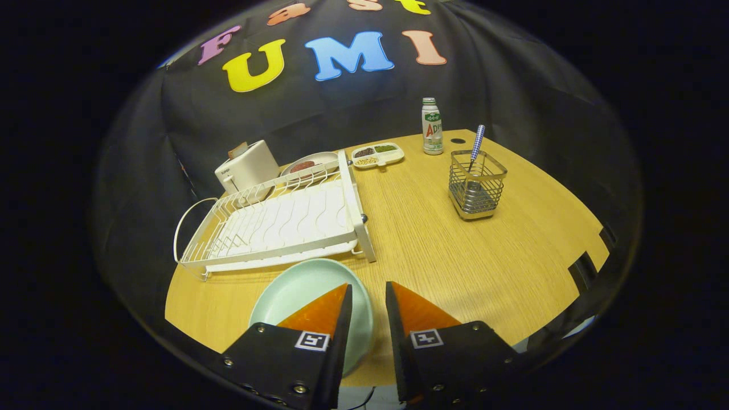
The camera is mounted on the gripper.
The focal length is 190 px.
I want to know how far the spot at column 385, row 322 is from the camera. (Unit: cm)
17.5 centimetres

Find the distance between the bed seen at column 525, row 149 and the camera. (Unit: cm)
This image doesn't seem to have a bed in it.

Next: the spot at column 453, row 204 or the spot at column 478, row 238, which is closer to the camera?
The spot at column 478, row 238

Distance of the basket seen at column 477, row 184 from camera < 40 centimetres?
Yes

Checking: how far is the table seen at column 456, row 250 from my camera right now? (Unit: cm)
23.5 centimetres

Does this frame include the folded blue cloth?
No

